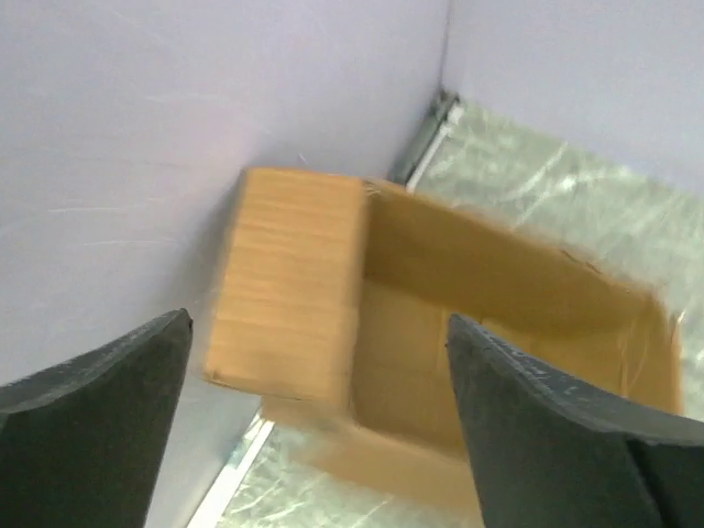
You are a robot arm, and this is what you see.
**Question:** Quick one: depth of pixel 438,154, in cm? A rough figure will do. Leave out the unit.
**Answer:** 53

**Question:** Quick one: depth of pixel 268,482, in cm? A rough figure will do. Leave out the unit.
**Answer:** 45

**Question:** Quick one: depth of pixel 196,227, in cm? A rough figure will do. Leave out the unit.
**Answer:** 25

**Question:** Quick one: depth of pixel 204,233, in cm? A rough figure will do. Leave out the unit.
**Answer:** 25

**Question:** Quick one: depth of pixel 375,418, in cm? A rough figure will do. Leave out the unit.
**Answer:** 43

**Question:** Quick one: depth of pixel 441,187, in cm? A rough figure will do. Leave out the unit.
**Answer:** 52

